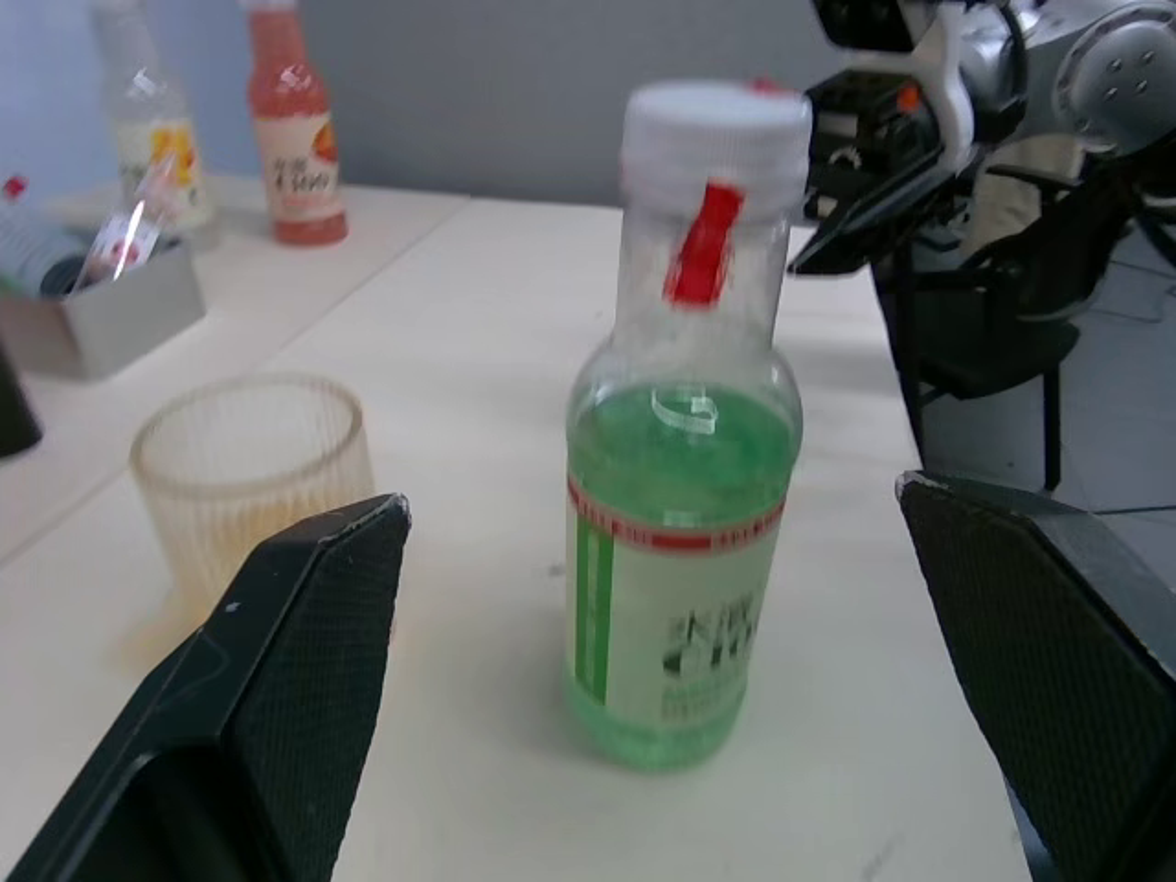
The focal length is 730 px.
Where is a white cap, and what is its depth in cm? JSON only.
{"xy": [695, 133], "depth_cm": 14.1}
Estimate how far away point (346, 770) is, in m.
0.08
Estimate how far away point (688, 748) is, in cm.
22.4
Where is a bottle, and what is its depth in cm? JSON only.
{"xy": [684, 412], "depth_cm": 17.0}
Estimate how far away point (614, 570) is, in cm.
18.9
